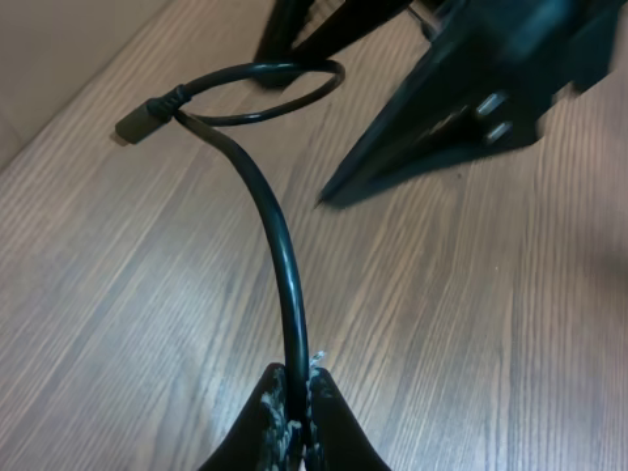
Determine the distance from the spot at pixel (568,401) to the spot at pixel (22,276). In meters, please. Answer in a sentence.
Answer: The vector from the spot at pixel (568,401) to the spot at pixel (22,276) has a length of 0.551 metres.
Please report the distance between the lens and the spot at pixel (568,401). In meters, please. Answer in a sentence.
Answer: From the lens, the spot at pixel (568,401) is about 0.441 metres away.
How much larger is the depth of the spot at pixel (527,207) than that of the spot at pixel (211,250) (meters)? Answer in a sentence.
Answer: The distance from the camera to the spot at pixel (527,207) exceeds that to the spot at pixel (211,250) by 0.108 metres.
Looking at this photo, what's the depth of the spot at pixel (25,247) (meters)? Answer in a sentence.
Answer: From where the picture was taken, the spot at pixel (25,247) is about 0.396 metres away.
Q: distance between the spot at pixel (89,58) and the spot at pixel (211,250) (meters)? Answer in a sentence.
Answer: The estimated distance from the spot at pixel (211,250) to the spot at pixel (89,58) is 0.263 metres.
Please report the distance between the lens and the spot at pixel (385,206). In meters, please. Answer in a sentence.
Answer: The picture puts the spot at pixel (385,206) at a depth of 0.496 metres.
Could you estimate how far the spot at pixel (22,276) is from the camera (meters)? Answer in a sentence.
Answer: From where the picture was taken, the spot at pixel (22,276) is about 0.384 metres away.
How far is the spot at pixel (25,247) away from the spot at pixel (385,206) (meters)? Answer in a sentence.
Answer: The distance from the spot at pixel (25,247) to the spot at pixel (385,206) is 0.374 metres.
